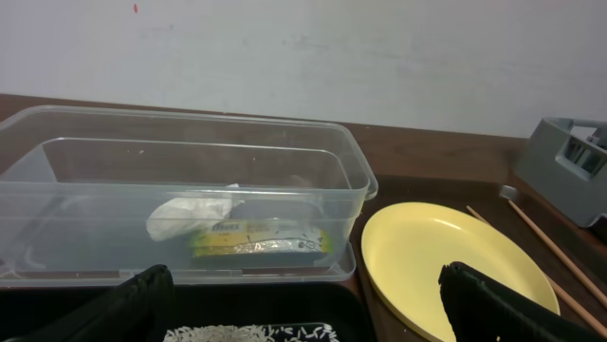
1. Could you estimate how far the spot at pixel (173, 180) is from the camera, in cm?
36.6 centimeters
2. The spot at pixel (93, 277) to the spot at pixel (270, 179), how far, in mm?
201 millimeters
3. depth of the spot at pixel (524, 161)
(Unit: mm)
522 millimeters
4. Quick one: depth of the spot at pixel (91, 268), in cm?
26.2 centimeters
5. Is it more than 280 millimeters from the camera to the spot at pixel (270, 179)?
yes
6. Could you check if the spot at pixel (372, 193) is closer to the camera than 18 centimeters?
no
